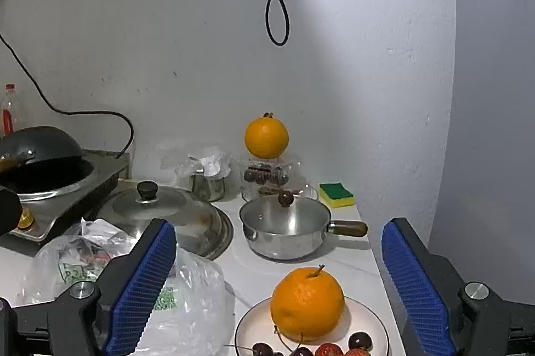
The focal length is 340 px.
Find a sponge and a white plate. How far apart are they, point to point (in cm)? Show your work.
Sponge: pixel (333, 194), depth ≈ 81.1 cm
White plate: pixel (254, 328), depth ≈ 38.7 cm
Offset across the image ≈ 19.5 cm
Depth offset = 81.1 - 38.7 = 42.4 cm
Straight-line distance = √(offset across the image² + depth offset²) = √(19.5² + 42.4²) = 46.7 cm
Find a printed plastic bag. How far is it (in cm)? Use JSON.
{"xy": [187, 328], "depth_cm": 37.0}
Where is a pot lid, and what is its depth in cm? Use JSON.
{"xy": [202, 233], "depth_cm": 60.2}
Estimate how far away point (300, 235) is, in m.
0.546
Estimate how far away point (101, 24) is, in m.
0.827
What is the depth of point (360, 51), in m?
0.807
